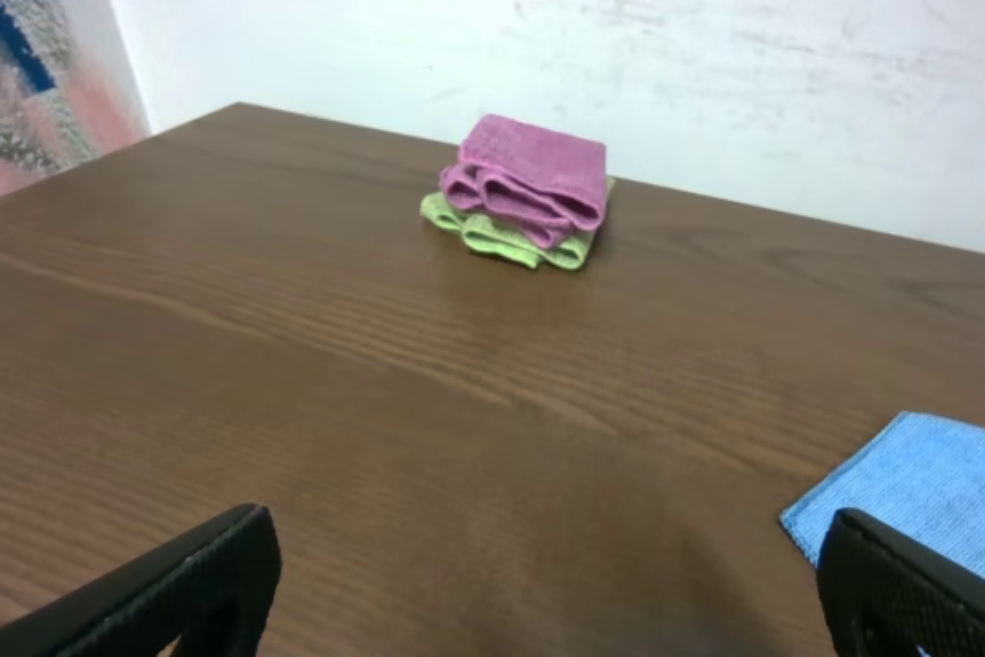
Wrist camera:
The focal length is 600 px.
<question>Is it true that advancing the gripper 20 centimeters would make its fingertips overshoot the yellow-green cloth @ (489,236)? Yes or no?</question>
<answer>no</answer>
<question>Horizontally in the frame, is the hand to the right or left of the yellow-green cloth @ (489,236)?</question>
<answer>right</answer>
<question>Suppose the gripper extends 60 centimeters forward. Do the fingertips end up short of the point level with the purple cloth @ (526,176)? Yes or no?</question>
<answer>no</answer>
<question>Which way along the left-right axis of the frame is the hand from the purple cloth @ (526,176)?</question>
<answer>right</answer>
